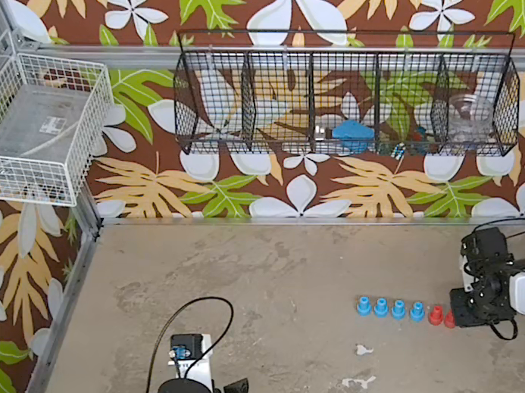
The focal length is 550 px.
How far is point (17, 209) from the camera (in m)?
0.99
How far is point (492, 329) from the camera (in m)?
0.92
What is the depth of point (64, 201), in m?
0.83
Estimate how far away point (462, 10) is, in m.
0.90
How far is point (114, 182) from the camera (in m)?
1.19
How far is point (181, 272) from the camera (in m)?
1.15
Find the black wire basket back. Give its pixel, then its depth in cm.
(261, 94), 100.2 cm
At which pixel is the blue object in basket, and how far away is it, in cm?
(352, 135), 96.4 cm
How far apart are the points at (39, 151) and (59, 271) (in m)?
0.39
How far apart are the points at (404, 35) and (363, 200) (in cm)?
38.7
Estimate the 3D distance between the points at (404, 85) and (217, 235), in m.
0.51
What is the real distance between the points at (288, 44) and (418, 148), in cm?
28.5
